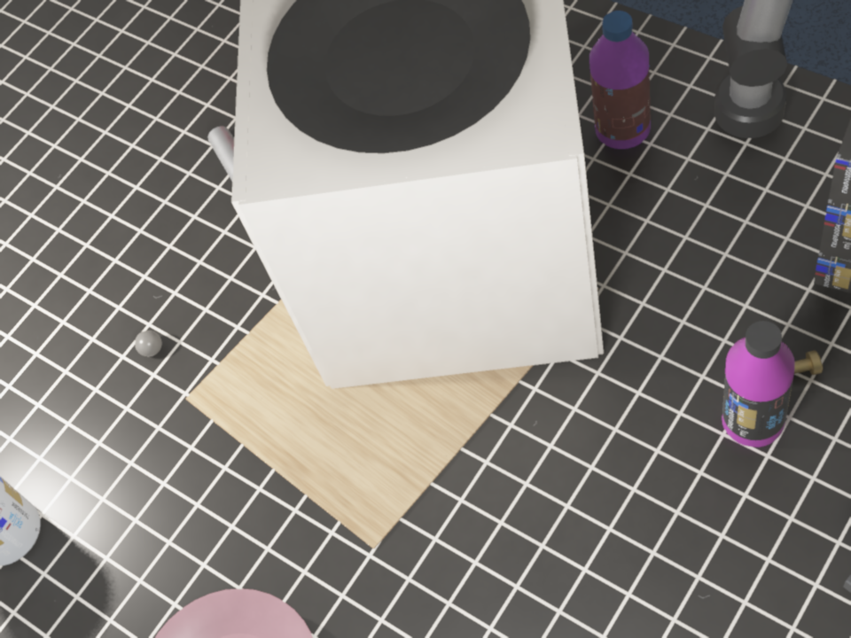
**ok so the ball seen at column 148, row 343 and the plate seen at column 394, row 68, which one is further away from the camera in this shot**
the ball

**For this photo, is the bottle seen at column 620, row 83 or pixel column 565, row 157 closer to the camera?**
pixel column 565, row 157

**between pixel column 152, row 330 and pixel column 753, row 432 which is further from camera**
pixel column 152, row 330

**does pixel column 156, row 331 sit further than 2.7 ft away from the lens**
yes

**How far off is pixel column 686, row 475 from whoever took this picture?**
3.9 ft

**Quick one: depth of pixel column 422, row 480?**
4.1 ft

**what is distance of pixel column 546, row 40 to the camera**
3.5 ft

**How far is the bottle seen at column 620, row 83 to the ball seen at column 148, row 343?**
1.9 ft

